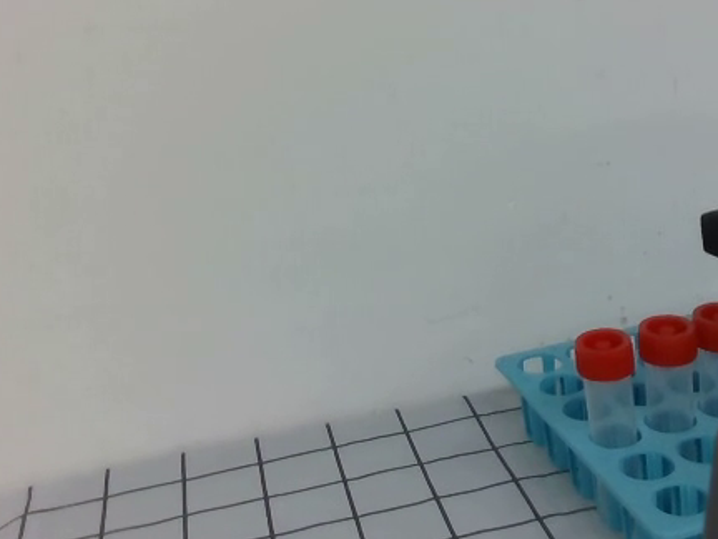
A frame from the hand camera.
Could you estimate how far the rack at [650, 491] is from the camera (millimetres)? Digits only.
463
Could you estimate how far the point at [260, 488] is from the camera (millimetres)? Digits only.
602
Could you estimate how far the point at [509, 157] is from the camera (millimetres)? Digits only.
637
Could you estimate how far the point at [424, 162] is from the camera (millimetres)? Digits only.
628
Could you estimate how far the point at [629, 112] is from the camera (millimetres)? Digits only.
643
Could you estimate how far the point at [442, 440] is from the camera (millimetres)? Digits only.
630
